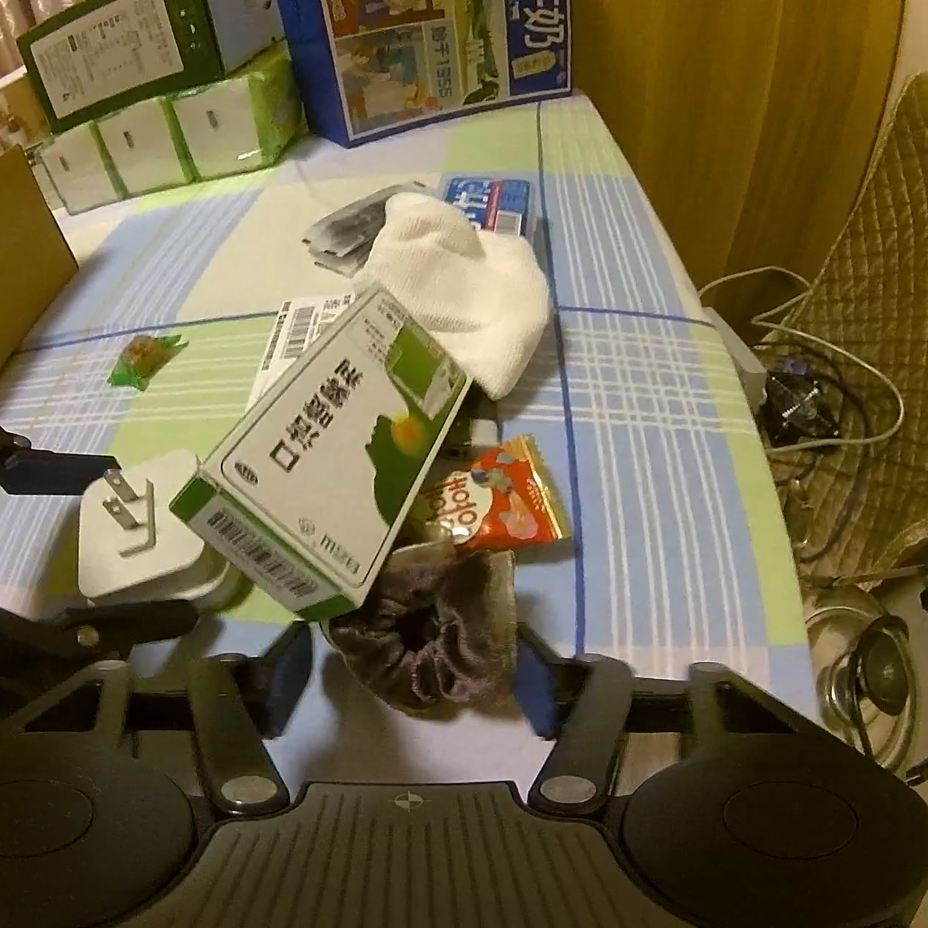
Not the length, the width: how wide is the cardboard box at (306,493)? Roughly is fine.
Answer:
Close to 2 inches.
distance from camera to the blue box at (378,67)? Roughly is fine.
Answer:
I'd say 14 inches.
Which object, the orange snack packet at (500,503) or the white cloth at (471,286), has more distance to the camera?
Answer:
The white cloth is deeper.
Between the blue box at (378,67) and the orange snack packet at (500,503), what's the distance? Roughly is fine.
Answer:
Roughly 16 inches in a straight line.
